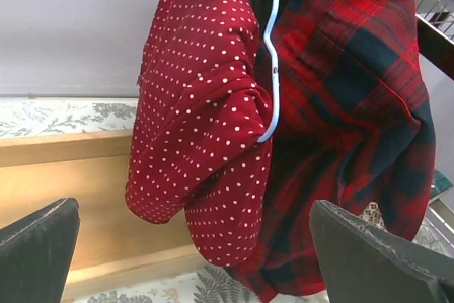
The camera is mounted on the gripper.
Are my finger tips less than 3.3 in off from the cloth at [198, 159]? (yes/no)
no
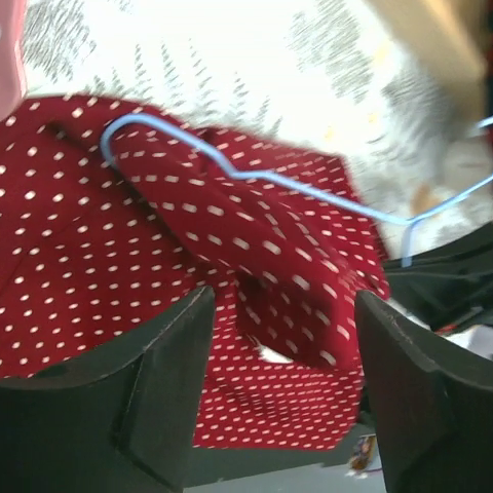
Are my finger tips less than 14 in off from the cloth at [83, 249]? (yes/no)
yes
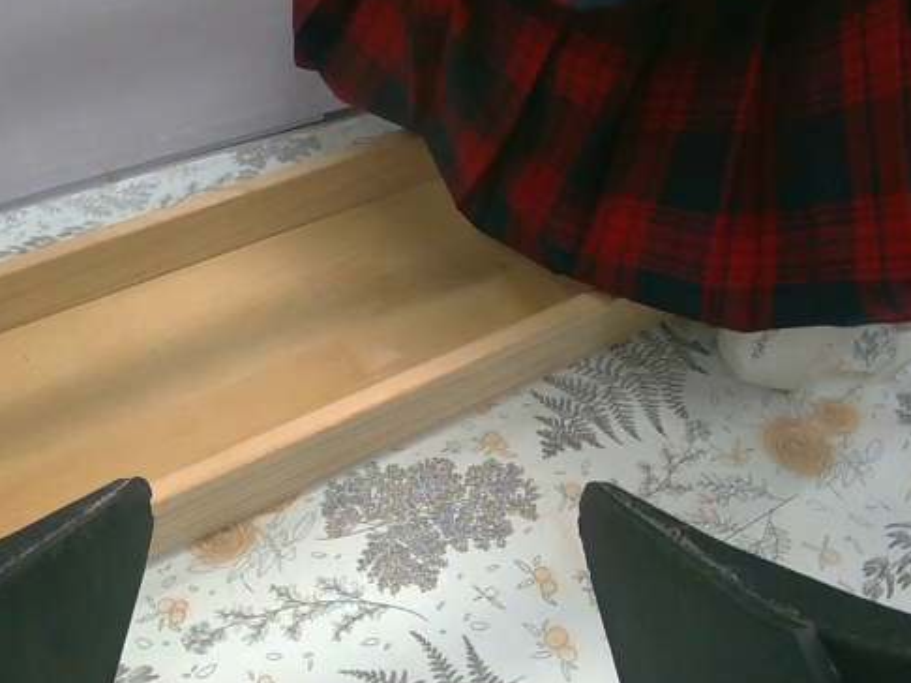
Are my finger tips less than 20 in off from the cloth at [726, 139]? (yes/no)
yes
